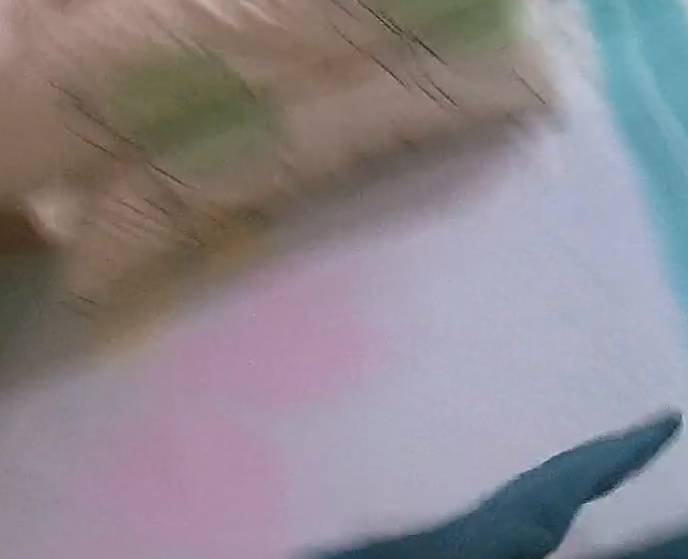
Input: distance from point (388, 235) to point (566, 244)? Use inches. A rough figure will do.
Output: I get 6 inches.
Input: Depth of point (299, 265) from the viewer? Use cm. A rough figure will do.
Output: The depth is 57 centimeters.
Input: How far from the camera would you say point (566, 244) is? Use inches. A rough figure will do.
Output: 16 inches or so.
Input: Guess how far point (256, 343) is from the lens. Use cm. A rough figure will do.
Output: Estimated at 51 centimeters.
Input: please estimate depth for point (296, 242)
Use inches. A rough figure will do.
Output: The depth is 24 inches.
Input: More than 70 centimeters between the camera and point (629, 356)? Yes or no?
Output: No
